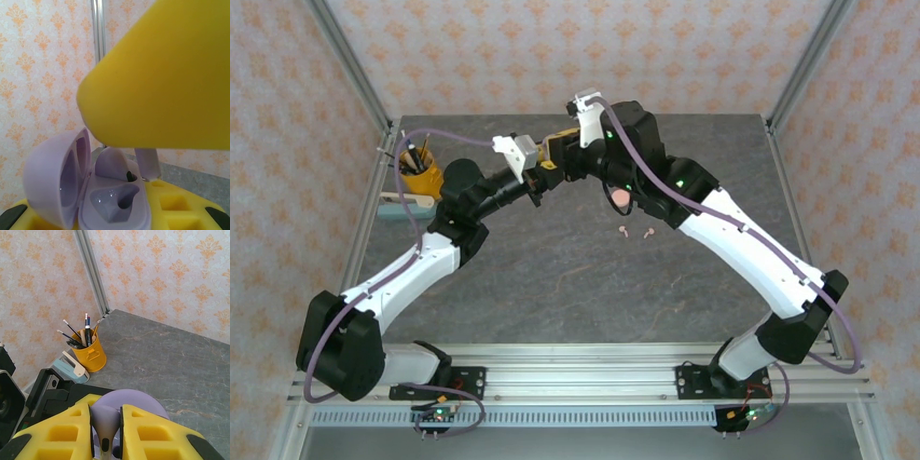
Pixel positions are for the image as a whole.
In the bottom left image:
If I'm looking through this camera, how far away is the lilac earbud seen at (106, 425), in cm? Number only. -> 8.9
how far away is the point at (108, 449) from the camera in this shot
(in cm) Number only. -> 8.7
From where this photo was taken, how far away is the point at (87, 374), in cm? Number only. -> 60.7
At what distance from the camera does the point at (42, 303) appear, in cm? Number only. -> 65.8
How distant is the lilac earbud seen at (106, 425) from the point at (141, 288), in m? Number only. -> 0.645
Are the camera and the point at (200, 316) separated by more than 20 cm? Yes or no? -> yes
